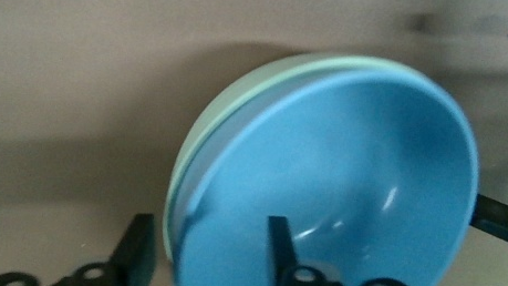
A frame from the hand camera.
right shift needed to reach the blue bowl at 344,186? Yes
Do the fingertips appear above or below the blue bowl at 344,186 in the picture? Below
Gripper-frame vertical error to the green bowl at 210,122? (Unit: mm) 51 up
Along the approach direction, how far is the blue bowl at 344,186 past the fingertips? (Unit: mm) 58
